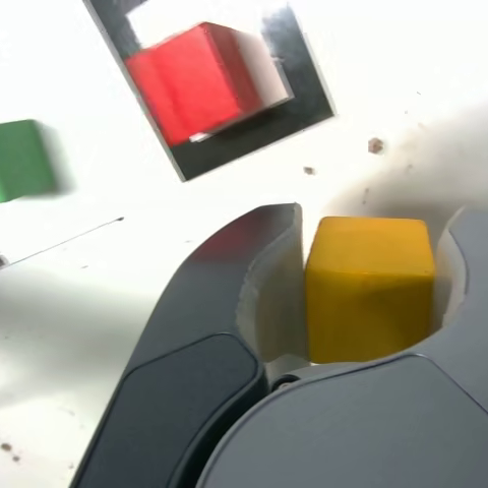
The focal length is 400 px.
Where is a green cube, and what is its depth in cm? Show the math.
Position in the image: (14, 168)
Endpoints: (7, 123), (17, 198)
Size in pixels = √((17 - 7)² + (198 - 123)²) = 76 px
Real size ≈ 4.1 cm
Distance = focal length · real size / size in pixels = 400 · 4.1 / 76 = 21.6 cm
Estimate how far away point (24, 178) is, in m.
0.228
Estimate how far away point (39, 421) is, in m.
0.359
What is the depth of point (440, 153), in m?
0.206
